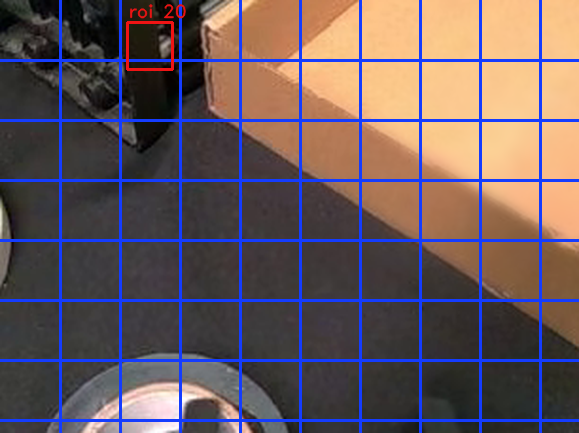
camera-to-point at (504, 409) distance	0.205 m
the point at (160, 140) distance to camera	0.263 m
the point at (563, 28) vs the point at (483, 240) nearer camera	The point at (483, 240)
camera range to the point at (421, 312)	0.223 m
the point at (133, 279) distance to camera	0.229 m
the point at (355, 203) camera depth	0.247 m
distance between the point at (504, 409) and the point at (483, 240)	0.047 m
